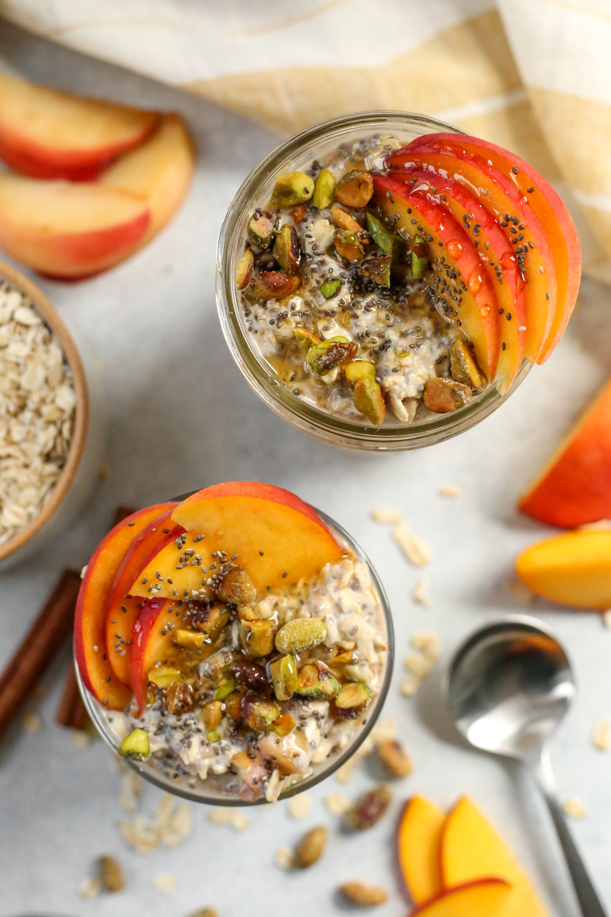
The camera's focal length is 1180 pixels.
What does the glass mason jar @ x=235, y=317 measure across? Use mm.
84 millimeters.

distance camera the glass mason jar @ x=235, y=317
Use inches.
12.1 inches.

